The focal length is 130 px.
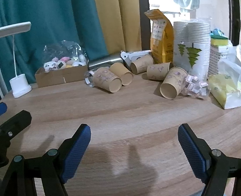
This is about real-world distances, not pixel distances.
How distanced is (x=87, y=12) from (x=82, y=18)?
0.042 metres

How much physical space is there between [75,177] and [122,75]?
1.104ft

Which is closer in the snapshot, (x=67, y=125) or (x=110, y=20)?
(x=67, y=125)

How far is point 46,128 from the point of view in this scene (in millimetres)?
307

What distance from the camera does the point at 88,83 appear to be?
1.661 ft

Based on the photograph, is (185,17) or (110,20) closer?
(110,20)

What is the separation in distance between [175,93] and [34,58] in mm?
667

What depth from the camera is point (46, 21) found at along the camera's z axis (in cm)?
48.1

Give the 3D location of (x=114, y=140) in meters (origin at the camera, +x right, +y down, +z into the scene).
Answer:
(-0.013, 0.086, 0.260)

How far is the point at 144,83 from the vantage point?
465 mm

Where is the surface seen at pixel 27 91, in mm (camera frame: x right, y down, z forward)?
(-431, -20, 513)

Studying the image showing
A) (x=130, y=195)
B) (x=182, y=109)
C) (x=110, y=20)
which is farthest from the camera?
(x=110, y=20)

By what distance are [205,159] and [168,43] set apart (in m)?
0.458

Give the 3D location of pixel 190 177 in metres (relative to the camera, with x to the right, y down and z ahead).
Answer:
(0.105, 0.128, 0.162)

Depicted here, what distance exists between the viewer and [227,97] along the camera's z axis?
0.254 metres

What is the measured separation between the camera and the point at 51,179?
55 millimetres

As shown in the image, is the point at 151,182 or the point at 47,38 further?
the point at 47,38

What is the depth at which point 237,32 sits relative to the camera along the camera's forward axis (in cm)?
68.8

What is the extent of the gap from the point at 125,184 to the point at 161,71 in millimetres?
357

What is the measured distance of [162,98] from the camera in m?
0.369

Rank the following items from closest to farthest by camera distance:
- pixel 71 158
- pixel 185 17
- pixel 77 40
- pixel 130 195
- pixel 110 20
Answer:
1. pixel 71 158
2. pixel 130 195
3. pixel 110 20
4. pixel 77 40
5. pixel 185 17

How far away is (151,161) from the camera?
0.678 ft

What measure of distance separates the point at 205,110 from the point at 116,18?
479mm
